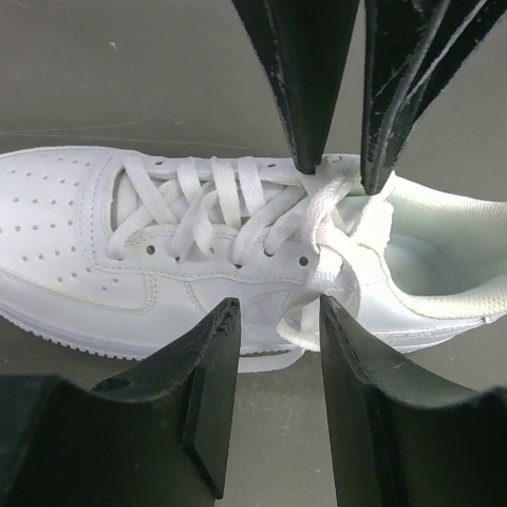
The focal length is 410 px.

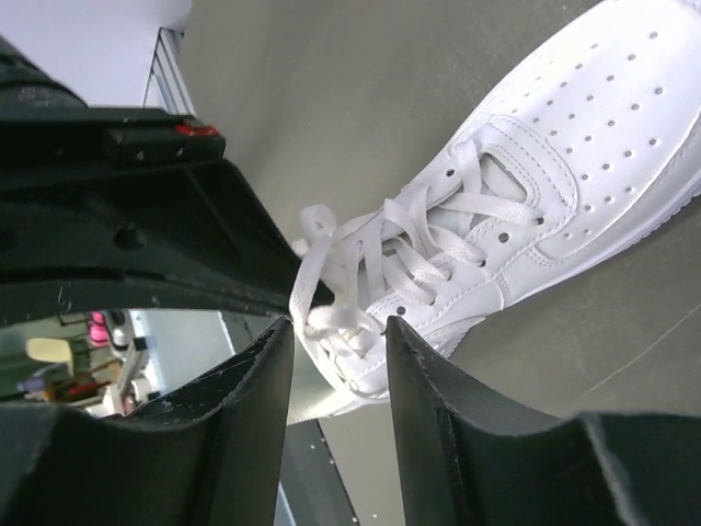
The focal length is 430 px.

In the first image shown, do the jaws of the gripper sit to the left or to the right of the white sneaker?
Right
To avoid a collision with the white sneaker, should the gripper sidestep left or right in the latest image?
Left
